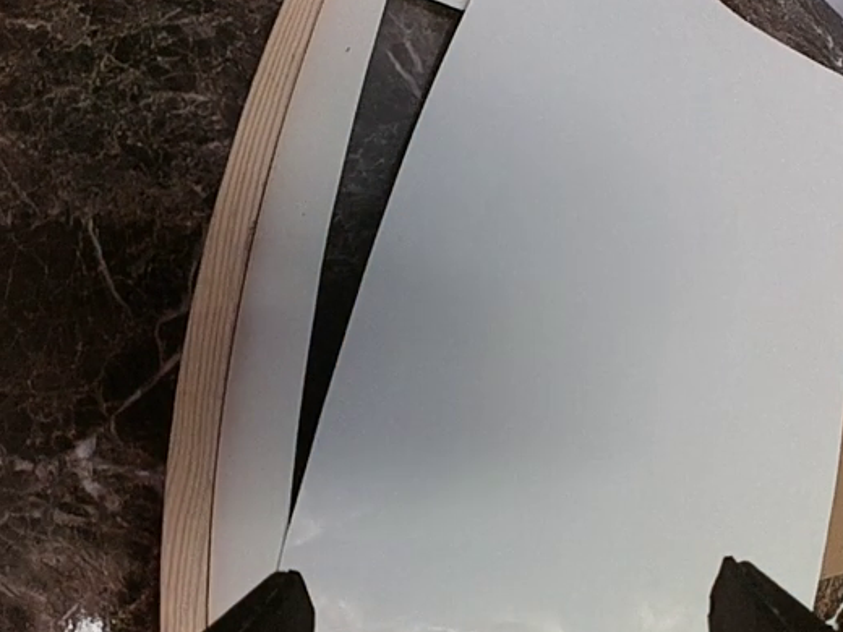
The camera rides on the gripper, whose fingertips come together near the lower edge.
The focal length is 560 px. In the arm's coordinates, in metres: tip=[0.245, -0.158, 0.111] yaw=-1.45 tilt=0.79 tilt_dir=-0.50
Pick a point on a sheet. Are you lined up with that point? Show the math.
Sheet: at (587, 396)
Spot straight below the gripper: (365, 519)
Error right in the picture ≈ 0.091 m
Error up in the picture ≈ 0.042 m
Picture right, in the arm's axes = (cos(yaw), sin(yaw)) = (cos(-1.45), sin(-1.45)) = (0.121, -0.993)
Picture up, in the arm's axes = (-sin(yaw), cos(yaw)) = (0.993, 0.121)
Move = error right × picture right + error up × picture up = 0.091 × (0.121, -0.993) + 0.042 × (0.993, 0.121) = (0.053, -0.085) m
Goal = tip + move = (0.245, -0.158) + (0.053, -0.085) = (0.298, -0.243) m
Distance to move = √(0.053² + (-0.085)²) = 0.100 m
Lined up (within 0.02 m)? 0.100 ≥ 0.02, so no
